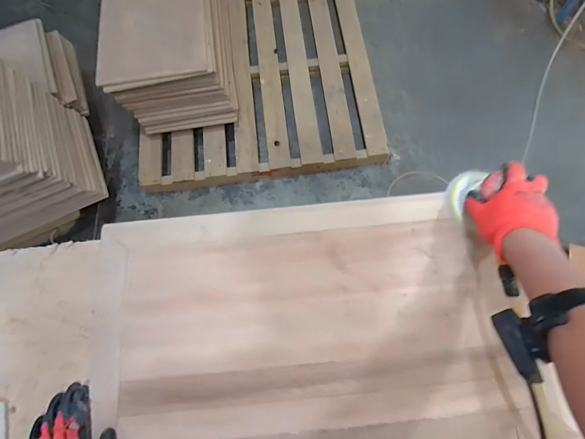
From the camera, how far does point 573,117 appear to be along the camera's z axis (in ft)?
4.95

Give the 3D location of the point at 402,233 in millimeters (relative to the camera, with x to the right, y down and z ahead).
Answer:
(194, 24, 493)

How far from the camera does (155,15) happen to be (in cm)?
105.6

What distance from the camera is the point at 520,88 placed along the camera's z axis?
1.26 m

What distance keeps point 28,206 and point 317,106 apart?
1182mm

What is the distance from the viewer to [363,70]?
1.34 m

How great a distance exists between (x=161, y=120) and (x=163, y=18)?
38.1 cm

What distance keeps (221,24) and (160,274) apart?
125.0cm

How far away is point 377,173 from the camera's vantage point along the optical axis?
1.33 meters

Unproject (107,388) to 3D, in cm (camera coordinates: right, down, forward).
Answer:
(-28.8, 26.4, 49.0)

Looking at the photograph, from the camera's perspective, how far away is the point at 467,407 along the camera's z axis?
1.439 feet

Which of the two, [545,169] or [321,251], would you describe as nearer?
[321,251]

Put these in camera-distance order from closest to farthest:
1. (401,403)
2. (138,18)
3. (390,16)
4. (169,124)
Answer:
(401,403)
(138,18)
(169,124)
(390,16)

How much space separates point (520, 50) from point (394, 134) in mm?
761

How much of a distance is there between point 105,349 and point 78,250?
0.615 ft

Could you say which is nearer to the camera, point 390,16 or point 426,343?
point 426,343

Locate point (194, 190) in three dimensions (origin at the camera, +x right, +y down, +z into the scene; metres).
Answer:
(-0.453, -0.138, 1.384)

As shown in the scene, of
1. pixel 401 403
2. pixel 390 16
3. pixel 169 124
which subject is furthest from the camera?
pixel 390 16

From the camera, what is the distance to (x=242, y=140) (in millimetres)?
1332

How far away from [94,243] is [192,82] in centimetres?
79.6

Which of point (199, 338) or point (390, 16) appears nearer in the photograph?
point (199, 338)

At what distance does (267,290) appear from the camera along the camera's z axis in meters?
0.51

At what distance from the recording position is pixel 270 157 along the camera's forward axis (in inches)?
50.49
